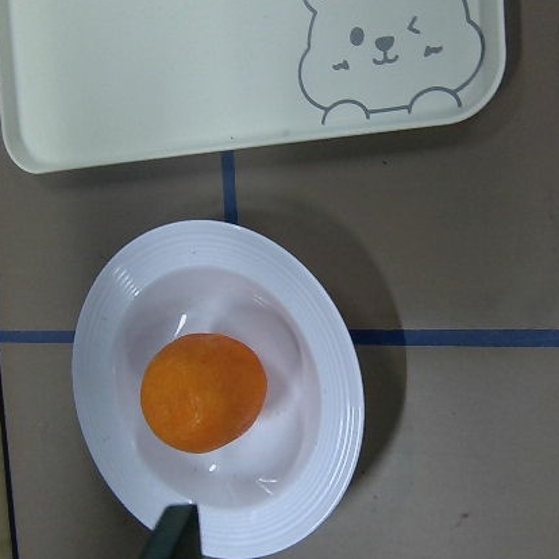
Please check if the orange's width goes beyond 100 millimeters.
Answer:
no
